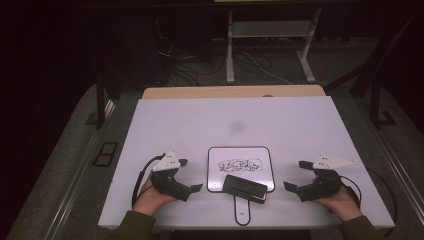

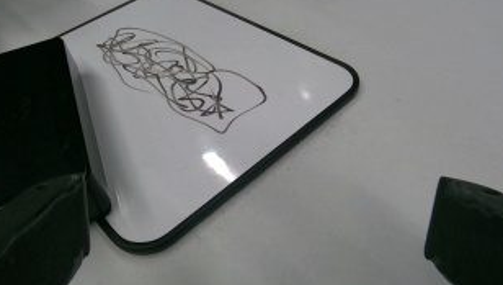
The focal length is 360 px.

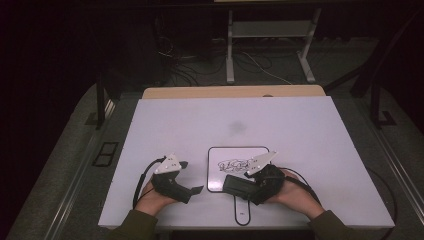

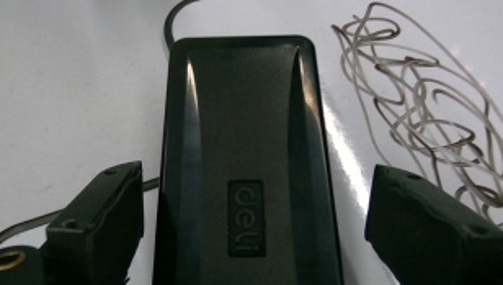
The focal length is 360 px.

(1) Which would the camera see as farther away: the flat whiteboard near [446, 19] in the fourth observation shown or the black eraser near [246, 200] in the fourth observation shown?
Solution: flat whiteboard
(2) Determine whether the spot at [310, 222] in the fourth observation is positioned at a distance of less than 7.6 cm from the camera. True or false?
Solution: False
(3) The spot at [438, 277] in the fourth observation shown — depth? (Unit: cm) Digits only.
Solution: 7
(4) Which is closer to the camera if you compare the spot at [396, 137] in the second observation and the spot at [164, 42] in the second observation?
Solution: spot at [396, 137] in the second observation
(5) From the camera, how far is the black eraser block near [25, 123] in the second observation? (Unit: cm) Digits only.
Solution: 16
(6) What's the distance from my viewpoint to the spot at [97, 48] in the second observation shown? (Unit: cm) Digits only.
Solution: 25
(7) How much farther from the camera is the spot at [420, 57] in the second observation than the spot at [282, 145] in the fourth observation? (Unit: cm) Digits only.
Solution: 12
